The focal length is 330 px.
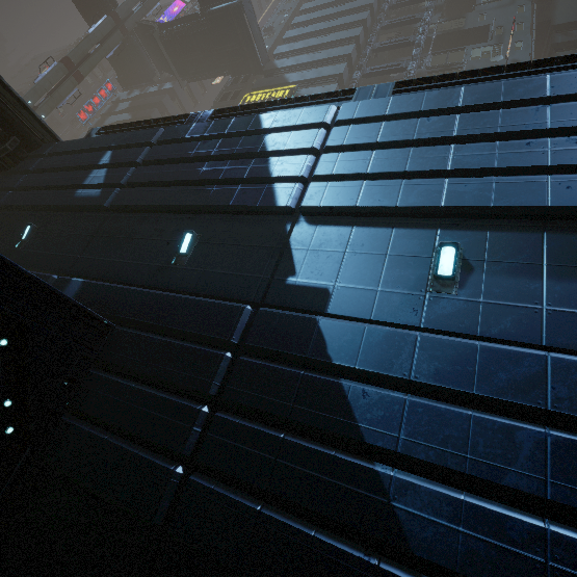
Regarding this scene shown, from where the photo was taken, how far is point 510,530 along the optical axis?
3.34 m

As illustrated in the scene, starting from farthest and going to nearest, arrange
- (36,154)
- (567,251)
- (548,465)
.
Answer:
1. (36,154)
2. (567,251)
3. (548,465)

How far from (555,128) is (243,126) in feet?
23.4

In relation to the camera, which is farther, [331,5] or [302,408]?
[331,5]

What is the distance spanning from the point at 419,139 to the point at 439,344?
456cm

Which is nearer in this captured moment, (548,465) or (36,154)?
(548,465)

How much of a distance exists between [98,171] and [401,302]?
35.1ft

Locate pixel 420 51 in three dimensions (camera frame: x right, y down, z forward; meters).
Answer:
(10.89, -19.47, 28.66)

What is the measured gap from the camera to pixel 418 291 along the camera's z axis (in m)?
5.37

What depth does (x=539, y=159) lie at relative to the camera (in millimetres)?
5796

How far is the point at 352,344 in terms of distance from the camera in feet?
16.4

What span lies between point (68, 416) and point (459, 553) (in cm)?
644

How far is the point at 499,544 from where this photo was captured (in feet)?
10.8

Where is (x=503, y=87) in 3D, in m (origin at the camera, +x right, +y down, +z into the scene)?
(4.38, -4.06, 7.05)

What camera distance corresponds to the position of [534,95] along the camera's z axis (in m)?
6.66

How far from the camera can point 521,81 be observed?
6987mm

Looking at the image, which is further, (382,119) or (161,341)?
(382,119)

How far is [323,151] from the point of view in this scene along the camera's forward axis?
801 cm

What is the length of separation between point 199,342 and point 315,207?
140 inches

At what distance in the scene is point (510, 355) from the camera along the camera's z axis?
167 inches

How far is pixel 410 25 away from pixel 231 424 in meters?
44.4

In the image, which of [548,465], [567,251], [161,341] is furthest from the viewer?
[161,341]

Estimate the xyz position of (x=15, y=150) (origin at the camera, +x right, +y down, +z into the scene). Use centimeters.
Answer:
(-1089, -547, 1339)
